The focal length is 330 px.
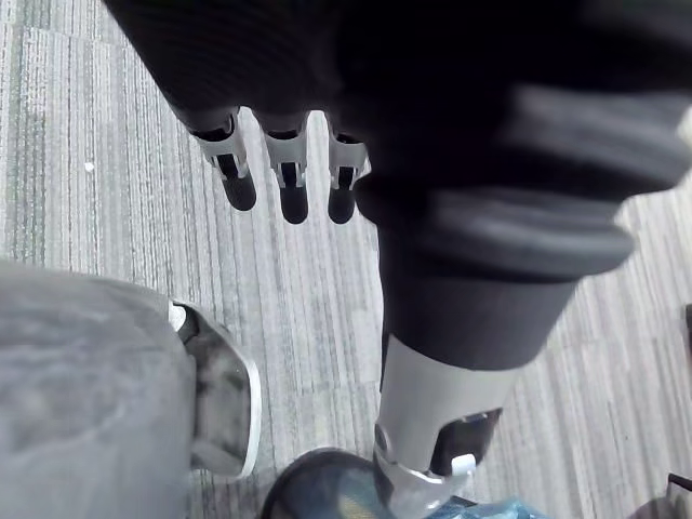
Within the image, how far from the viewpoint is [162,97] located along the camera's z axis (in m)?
0.380

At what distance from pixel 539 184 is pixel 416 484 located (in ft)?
0.302

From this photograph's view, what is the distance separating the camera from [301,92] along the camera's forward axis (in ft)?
0.205

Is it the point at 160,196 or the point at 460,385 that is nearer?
the point at 460,385

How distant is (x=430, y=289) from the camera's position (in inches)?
2.56

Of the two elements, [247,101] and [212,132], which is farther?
[212,132]

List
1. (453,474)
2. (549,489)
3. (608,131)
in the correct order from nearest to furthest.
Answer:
(608,131) → (453,474) → (549,489)

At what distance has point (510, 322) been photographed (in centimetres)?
6.7

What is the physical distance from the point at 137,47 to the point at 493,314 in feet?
0.281

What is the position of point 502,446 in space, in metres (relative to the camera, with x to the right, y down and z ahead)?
(0.254, 0.301, 0.560)

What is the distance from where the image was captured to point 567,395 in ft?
2.191

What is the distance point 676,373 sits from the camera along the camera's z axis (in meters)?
0.926

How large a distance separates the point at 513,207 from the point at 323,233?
408mm

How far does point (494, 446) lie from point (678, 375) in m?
0.796

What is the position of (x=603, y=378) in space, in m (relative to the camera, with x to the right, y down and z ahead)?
(0.567, 0.247, 0.741)

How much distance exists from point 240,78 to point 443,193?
4.6 cm

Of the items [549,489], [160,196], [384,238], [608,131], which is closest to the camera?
[608,131]

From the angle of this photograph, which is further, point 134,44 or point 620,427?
point 620,427

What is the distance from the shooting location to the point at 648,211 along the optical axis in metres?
0.986

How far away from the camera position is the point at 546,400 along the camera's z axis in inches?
25.01

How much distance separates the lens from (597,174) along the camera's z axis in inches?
1.88

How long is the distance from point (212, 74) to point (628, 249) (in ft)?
0.287

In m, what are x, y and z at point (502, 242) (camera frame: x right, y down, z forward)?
(0.025, -0.005, 0.055)
